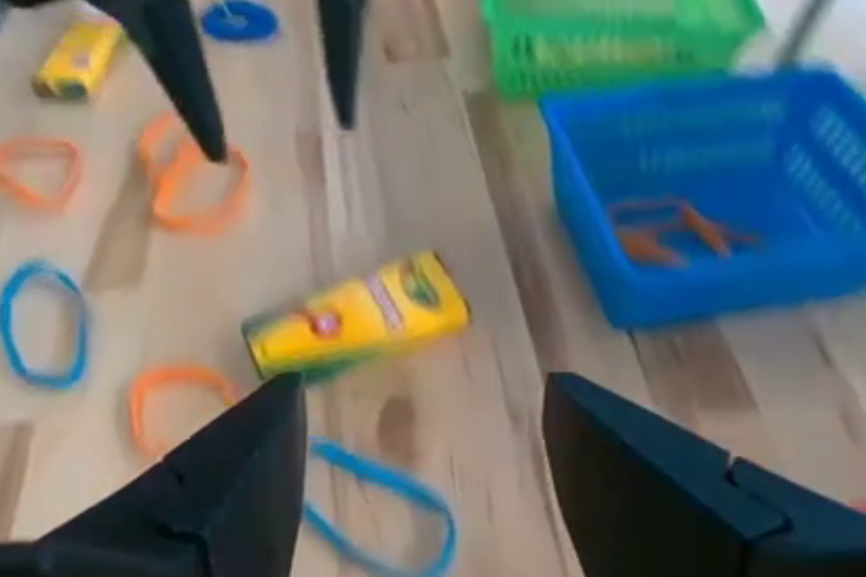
Input: how far do I still have to push forward to be even with the blue basket near (769, 149)
Measure in centimeters.
Output: The blue basket near (769, 149) is 27.0 centimeters ahead.
Input: How far is the blue basket near (769, 149) displaced sideways from the gripper fingers? Measure in centimeters.
Output: 20.2 centimeters right.
